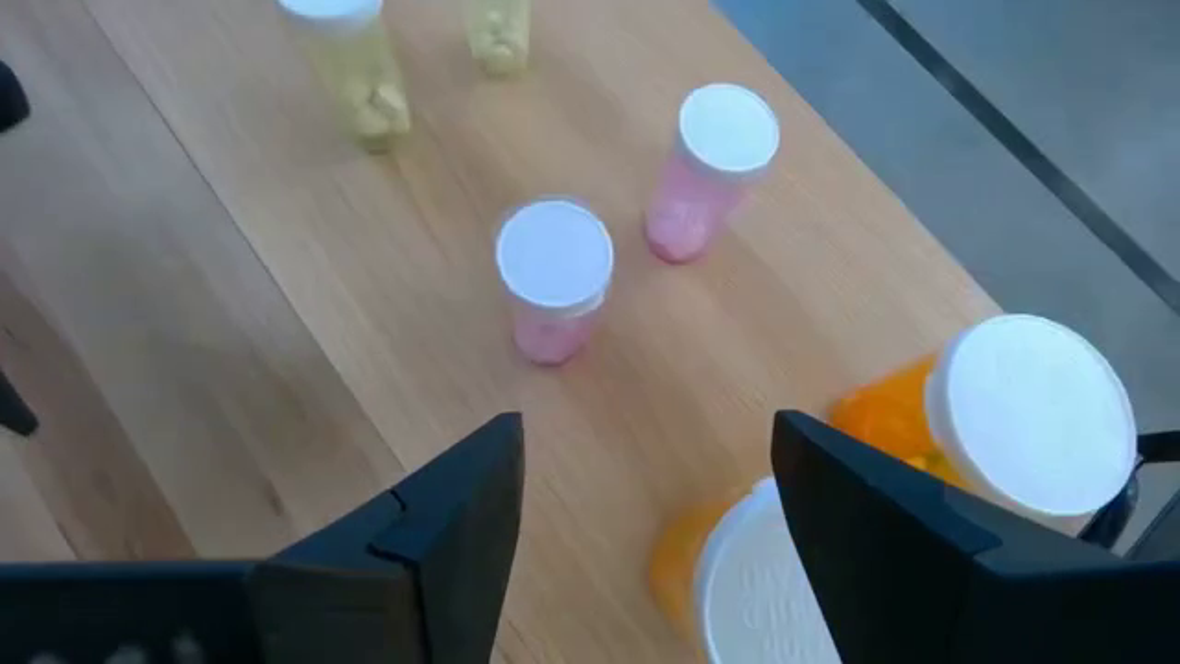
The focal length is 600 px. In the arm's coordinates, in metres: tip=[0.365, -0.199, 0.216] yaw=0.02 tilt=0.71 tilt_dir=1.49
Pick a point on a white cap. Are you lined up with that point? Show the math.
White cap: at (1026, 395)
Spot straight below the gripper: (611, 479)
Offset right in the picture: about 0.085 m
Offset up in the picture: about 0.012 m
Picture right, in the arm's axes = (cos(yaw), sin(yaw)) = (cos(0.02), sin(0.02)) = (1.000, 0.020)
Picture up, in the arm's axes = (-sin(yaw), cos(yaw)) = (-0.020, 1.000)
Move = offset right * picture right + offset up * picture up = 0.085 * (1.000, 0.020) + 0.012 * (-0.020, 1.000) = (0.085, 0.014) m
Goal = tip + move = (0.365, -0.199) + (0.085, 0.014) = (0.450, -0.185) m
Length of the move = sqrt(0.085^2 + 0.014^2) = 0.086 m
Lined up (within 0.02 m)? 0.086 >= 0.02, so no
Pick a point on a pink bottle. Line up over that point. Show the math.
Pink bottle: at (727, 137)
Spot straight below the gripper: (611, 479)
Offset right in the picture: about 0.023 m
Offset up in the picture: about 0.076 m
Picture right, in the arm's axes = (cos(yaw), sin(yaw)) = (cos(0.02), sin(0.02)) = (1.000, 0.020)
Picture up, in the arm's axes = (-sin(yaw), cos(yaw)) = (-0.020, 1.000)
Move = offset right * picture right + offset up * picture up = 0.023 * (1.000, 0.020) + 0.076 * (-0.020, 1.000) = (0.021, 0.076) m
Goal = tip + move = (0.365, -0.199) + (0.021, 0.076) = (0.386, -0.123) m
Length of the move = sqrt(0.021^2 + 0.076^2) = 0.079 m
Lined up before moving (within 0.02 m)? 0.079 >= 0.02, so no
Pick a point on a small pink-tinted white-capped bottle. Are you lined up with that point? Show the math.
Small pink-tinted white-capped bottle: at (555, 249)
Spot straight below the gripper: (611, 479)
Offset right in the picture: about -0.019 m
Offset up in the picture: about 0.042 m
Picture right, in the arm's axes = (cos(yaw), sin(yaw)) = (cos(0.02), sin(0.02)) = (1.000, 0.020)
Picture up, in the arm's axes = (-sin(yaw), cos(yaw)) = (-0.020, 1.000)
Move = offset right * picture right + offset up * picture up = -0.019 * (1.000, 0.020) + 0.042 * (-0.020, 1.000) = (-0.020, 0.042) m
Goal = tip + move = (0.365, -0.199) + (-0.020, 0.042) = (0.345, -0.157) m
Length of the move = sqrt((-0.020)^2 + 0.042^2) = 0.047 m
Lined up (within 0.02 m)? 0.047 >= 0.02, so no
